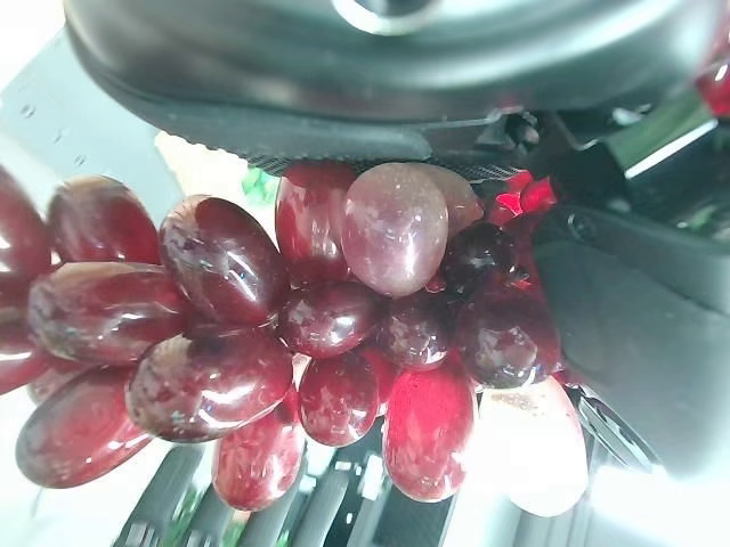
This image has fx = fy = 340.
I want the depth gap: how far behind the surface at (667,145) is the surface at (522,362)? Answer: 2.3 cm.
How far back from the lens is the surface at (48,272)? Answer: 7.8 cm.
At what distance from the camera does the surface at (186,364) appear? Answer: 7.1 cm.
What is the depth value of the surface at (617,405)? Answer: 7.4 cm.
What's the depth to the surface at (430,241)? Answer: 7.4 cm.
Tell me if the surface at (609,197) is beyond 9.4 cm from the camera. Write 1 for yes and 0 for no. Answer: 0
